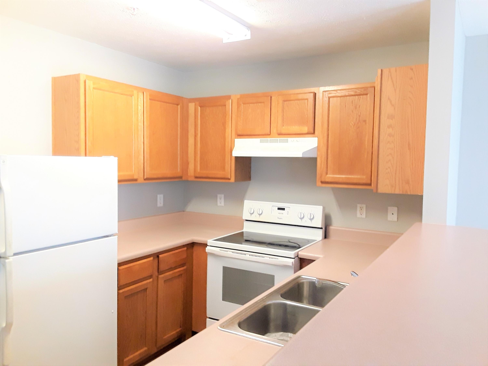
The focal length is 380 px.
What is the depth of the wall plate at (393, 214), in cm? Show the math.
Opposite edges: (392, 206), (392, 221)
Real size ≈ 11.3 cm
Size in the image = 221 − 206 = 15 px
Distance from the camera = focal length × real size ÷ size in the image = 380 × 11.3 ÷ 15 = 286.3 cm
